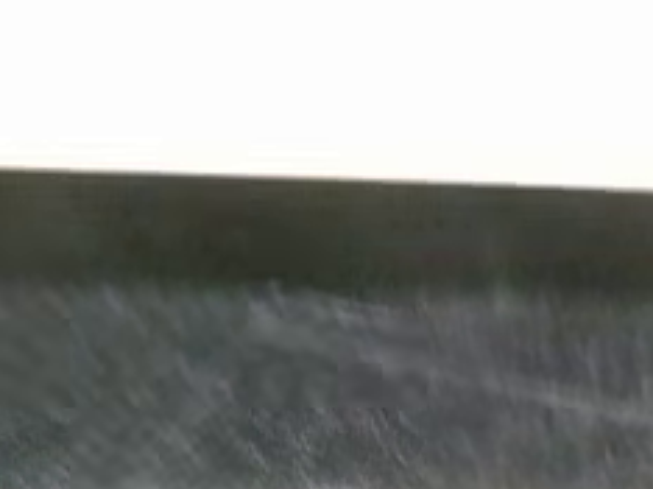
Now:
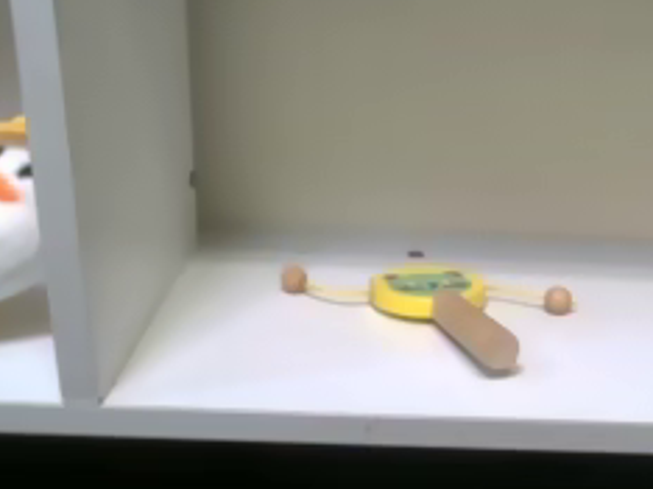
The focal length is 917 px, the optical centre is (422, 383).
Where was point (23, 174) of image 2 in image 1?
out of view
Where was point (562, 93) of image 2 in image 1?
out of view
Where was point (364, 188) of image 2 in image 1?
out of view
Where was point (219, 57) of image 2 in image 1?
out of view
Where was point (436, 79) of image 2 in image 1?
out of view
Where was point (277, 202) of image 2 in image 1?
out of view
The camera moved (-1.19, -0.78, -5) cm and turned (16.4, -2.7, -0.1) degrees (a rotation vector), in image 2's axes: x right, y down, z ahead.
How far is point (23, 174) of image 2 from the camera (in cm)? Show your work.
Match in image 1: out of view, so can't triangulate
Estimated depth ≈ 30.7 cm
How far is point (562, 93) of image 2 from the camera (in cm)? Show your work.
Match in image 1: out of view, so can't triangulate
Estimated depth ≈ 45.6 cm
